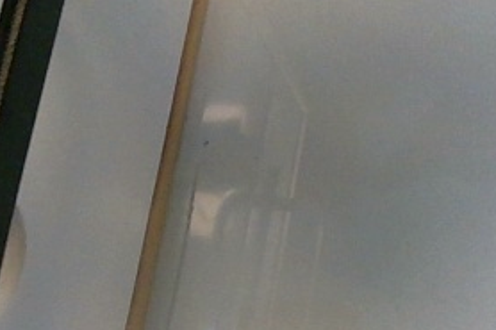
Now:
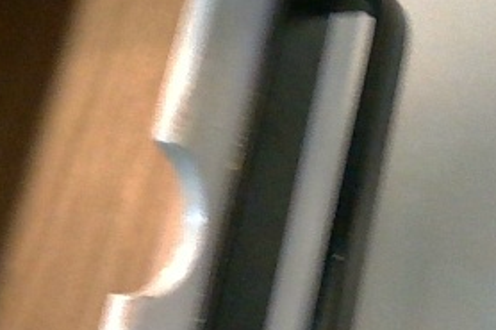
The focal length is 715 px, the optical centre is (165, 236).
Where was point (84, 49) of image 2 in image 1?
out of view
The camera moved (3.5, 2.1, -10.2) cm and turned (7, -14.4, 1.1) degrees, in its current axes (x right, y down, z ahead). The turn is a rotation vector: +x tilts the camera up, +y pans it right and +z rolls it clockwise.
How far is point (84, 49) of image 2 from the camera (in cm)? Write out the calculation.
Same point in image 1: out of view, so can't triangulate
Depth ≈ 32.5 cm
